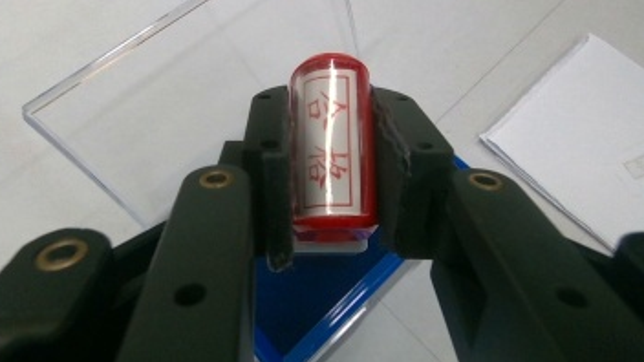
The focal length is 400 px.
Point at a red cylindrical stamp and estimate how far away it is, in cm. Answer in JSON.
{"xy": [330, 90], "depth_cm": 10.4}
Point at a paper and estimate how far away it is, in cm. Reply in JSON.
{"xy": [591, 136], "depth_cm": 21.5}
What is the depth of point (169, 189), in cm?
21.1
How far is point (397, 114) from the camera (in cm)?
9.7
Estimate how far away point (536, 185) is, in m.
0.206
